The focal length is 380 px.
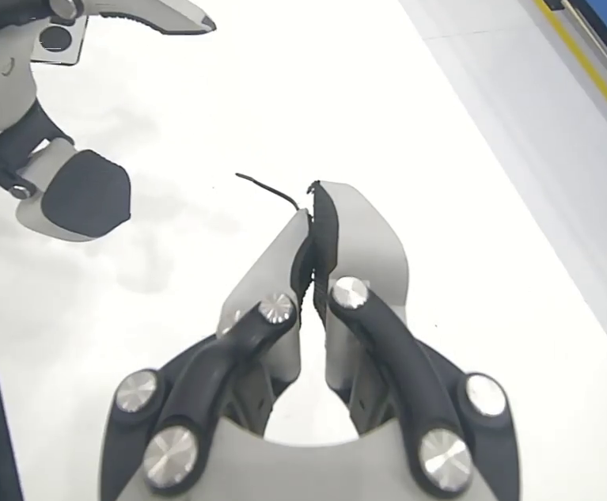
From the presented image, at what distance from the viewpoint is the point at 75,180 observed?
18.8cm

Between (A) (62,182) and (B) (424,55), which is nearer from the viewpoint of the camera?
(A) (62,182)

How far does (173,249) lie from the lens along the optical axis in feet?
1.082

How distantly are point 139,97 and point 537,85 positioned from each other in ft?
6.166

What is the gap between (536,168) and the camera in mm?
1423

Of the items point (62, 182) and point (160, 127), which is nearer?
point (62, 182)

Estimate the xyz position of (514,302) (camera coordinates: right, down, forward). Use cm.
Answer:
(25.3, 5.8, 41.6)

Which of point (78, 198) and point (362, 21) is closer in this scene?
point (78, 198)

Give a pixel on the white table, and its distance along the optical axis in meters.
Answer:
[480,290], 0.408 meters

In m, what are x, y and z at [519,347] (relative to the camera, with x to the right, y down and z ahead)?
(0.247, 0.106, 0.401)

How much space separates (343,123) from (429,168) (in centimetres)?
12.4

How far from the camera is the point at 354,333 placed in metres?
0.087

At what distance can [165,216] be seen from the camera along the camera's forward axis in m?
0.336

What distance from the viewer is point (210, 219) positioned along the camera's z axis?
34.7cm

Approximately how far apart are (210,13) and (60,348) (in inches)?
15.36

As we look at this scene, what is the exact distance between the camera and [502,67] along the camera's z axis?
5.046 ft

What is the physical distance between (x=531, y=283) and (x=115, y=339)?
0.452m

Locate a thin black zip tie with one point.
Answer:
(263,185)

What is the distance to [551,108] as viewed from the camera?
155.0 cm
